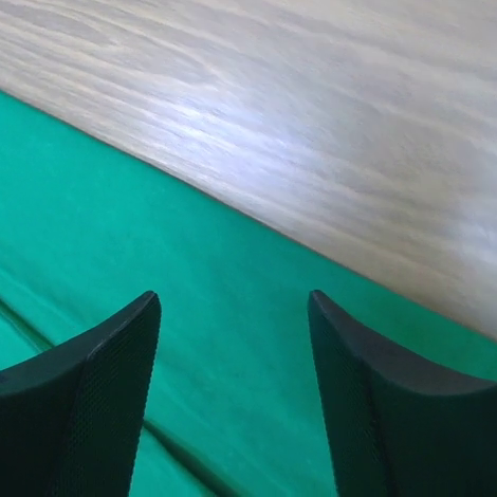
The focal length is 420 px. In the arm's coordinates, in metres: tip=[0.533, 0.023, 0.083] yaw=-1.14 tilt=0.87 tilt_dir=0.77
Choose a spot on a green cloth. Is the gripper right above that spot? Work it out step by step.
Green cloth: at (56, 226)
Where the gripper would land: (280, 277)
Gap right in the picture ≈ -0.143 m
Gap up in the picture ≈ 0.025 m
Picture right, in the arm's axes = (cos(yaw), sin(yaw)) = (cos(-1.14), sin(-1.14)) = (0.418, -0.909)
Picture up, in the arm's axes = (-sin(yaw), cos(yaw)) = (0.909, 0.418)
Move = gap right × picture right + gap up × picture up = -0.143 × (0.418, -0.909) + 0.025 × (0.909, 0.418) = (-0.037, 0.140) m
Target = tip + move = (0.533, 0.023) + (-0.037, 0.140) = (0.496, 0.163) m
Distance to move = √((-0.037)² + 0.140²) = 0.145 m
Lined up (within 0.02 m)? 0.145 ≥ 0.02, so no
